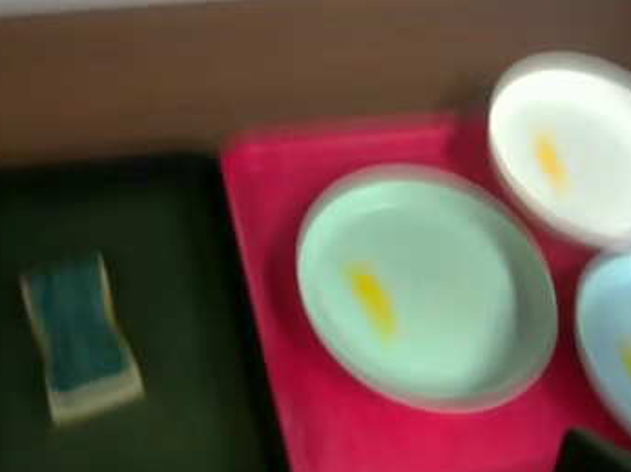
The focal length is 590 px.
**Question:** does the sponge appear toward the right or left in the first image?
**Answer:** Left

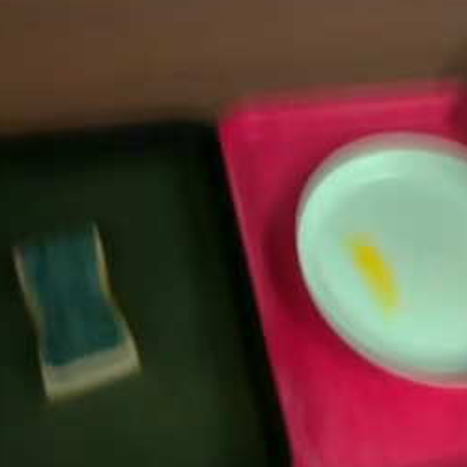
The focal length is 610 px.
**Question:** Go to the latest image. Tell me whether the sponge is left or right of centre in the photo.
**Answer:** Left

